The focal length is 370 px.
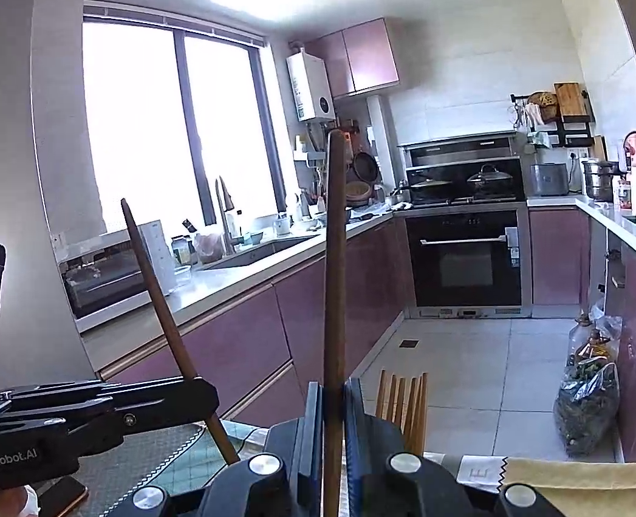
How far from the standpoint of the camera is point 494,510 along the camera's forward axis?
0.189ft

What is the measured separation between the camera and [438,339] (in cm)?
218.7

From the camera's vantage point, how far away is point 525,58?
7.128 feet

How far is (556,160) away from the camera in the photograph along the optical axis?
2232 millimetres

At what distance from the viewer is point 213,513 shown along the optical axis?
0.187 ft

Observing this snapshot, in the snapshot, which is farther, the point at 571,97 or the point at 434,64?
the point at 434,64

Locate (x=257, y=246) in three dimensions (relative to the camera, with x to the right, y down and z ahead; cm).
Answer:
(-30.3, -6.0, 186.9)

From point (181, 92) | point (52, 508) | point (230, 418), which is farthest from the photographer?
point (181, 92)

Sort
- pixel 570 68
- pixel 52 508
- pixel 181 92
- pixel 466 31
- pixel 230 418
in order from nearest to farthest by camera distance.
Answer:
1. pixel 52 508
2. pixel 230 418
3. pixel 181 92
4. pixel 570 68
5. pixel 466 31

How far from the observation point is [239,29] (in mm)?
2075

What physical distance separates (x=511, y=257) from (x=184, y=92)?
7.112ft

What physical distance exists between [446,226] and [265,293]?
1.461m

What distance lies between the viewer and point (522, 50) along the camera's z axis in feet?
7.109

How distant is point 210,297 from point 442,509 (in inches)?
41.87

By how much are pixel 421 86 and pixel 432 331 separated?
185.7 centimetres

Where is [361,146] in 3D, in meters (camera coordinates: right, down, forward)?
(0.346, -0.915, 2.914)

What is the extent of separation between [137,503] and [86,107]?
1.619 meters

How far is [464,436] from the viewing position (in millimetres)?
1303

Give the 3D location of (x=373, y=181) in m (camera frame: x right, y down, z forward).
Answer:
(0.433, -0.617, 2.900)

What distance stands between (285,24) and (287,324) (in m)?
2.125

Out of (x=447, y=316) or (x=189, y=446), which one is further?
(x=447, y=316)

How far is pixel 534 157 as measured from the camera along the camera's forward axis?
2.304 meters

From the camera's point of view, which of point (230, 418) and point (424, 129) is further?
point (424, 129)
